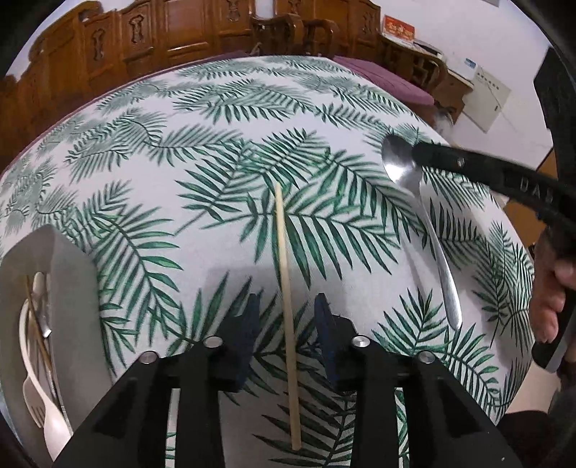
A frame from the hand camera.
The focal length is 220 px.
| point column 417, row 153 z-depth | 12.8 centimeters. |
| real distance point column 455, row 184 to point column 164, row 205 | 33.6 centimeters. |
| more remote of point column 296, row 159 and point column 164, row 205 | Point column 296, row 159. |
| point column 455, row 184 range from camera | 22.4 centimeters. |
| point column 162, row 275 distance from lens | 13.5 centimeters. |
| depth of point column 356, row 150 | 22.2 centimeters. |
